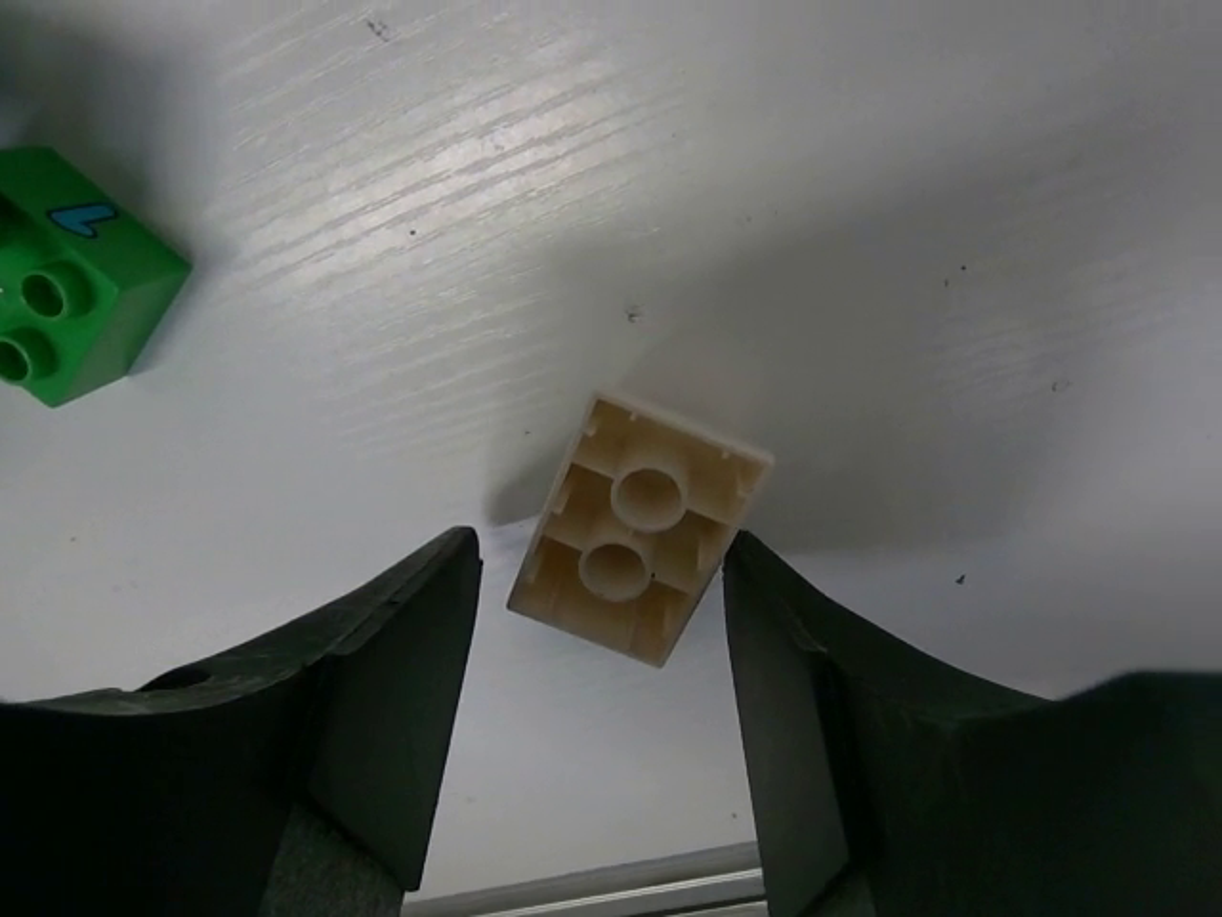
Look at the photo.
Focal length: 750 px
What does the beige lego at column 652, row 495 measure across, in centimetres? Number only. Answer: 3.2
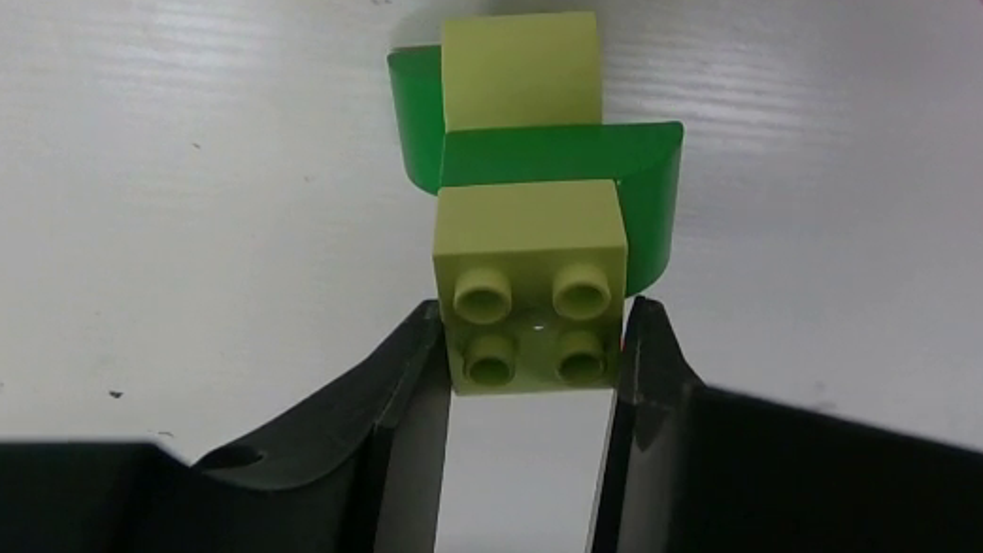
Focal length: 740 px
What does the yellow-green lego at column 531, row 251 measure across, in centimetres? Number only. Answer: 3.2
